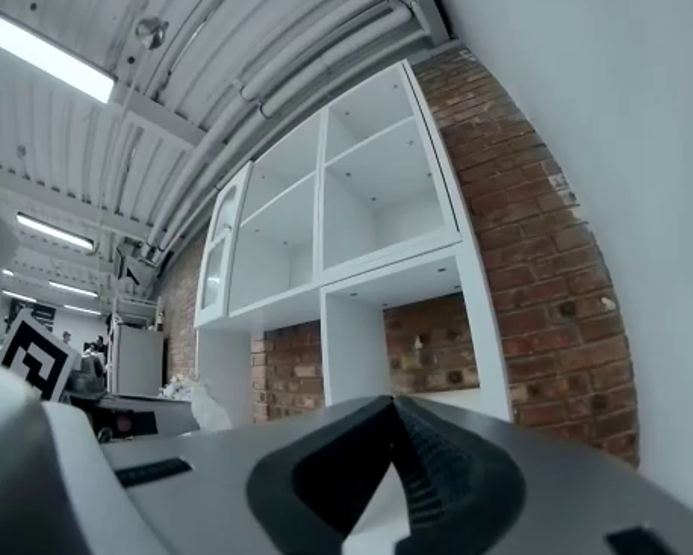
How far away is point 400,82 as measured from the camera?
22.34 inches

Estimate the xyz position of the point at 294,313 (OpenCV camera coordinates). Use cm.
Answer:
(-15.5, 10.6, 67.6)

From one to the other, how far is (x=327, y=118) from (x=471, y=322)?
2.320 ft

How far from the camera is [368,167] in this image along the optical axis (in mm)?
557

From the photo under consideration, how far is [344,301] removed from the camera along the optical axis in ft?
1.57

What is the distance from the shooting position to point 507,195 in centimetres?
52.0

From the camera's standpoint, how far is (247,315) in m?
0.66

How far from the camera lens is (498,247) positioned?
50.9 centimetres

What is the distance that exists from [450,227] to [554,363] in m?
0.41

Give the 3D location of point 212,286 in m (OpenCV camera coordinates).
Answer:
(-0.486, 0.030, 0.799)

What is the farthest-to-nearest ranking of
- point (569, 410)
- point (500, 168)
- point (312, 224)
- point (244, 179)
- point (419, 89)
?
point (244, 179) > point (312, 224) > point (500, 168) > point (419, 89) > point (569, 410)

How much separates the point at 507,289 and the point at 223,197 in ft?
3.77

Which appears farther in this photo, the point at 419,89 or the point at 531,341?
the point at 419,89

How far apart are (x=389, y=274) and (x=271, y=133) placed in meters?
1.46

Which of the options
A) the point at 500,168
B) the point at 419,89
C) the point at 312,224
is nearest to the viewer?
the point at 419,89

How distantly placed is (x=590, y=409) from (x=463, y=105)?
41.60 inches

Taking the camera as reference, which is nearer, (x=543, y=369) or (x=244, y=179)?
(x=543, y=369)

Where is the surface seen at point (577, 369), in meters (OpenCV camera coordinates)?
(0.496, 0.206, 0.323)

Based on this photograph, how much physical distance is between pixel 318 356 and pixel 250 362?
14.20 inches

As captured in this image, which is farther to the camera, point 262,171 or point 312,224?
point 262,171

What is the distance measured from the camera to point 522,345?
41.8 cm

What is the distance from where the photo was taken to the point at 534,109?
1.464ft

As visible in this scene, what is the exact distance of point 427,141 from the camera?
0.39 meters
